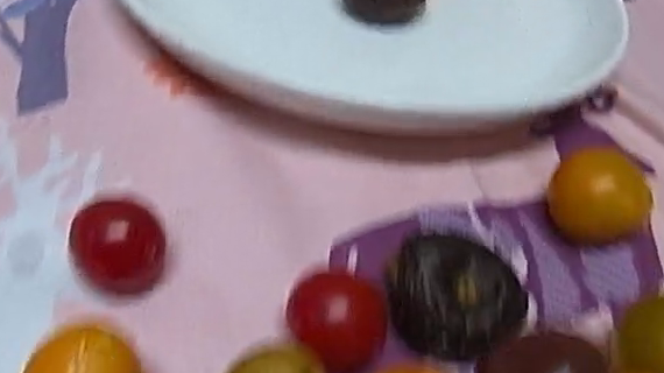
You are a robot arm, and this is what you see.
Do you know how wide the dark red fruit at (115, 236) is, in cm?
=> Approximately 3.0 centimetres.
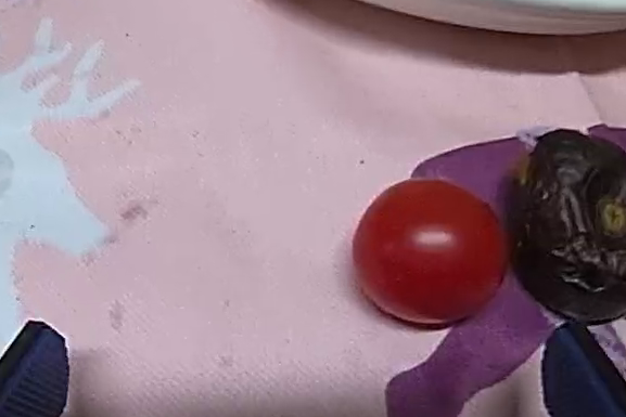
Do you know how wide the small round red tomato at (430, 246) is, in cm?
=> Approximately 3.1 centimetres.
